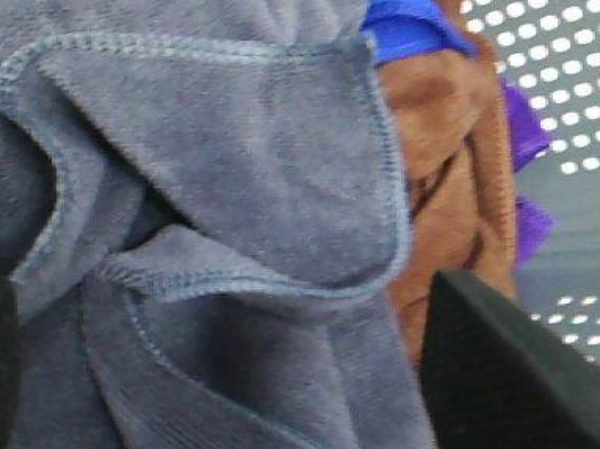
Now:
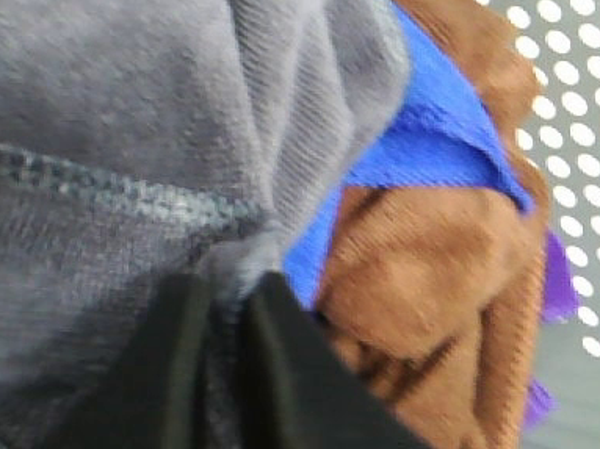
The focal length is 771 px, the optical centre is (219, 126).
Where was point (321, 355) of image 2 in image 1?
on the gripper
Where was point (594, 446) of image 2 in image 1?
[587, 240]
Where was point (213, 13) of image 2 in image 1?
out of view
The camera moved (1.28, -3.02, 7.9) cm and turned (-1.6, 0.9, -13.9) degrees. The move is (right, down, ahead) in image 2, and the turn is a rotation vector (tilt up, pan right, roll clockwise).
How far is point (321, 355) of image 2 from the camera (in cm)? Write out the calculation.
Same point in image 1: it moves with the camera, so can't triangulate
Estimated depth ≈ 9.2 cm
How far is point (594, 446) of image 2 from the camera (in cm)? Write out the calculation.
Same point in image 1: (587, 240)
Lens distortion: small
With the camera's turn undone = (587, 240) rotated by (1.6, -0.9, 13.9) degrees = (535, 300)
Shift in y = 300 − 446 = -146 px
Pixels from centre = 300 − 126 = 174 px
Depth = (focal length × move down − pixels from centre × move ahead) / shift = (771 × (-3.02) − 174 × 7.9) / (-146) = (-2328.42 − 1374.6) / (-146) = -3703.02 / (-146) = 25.4 cm
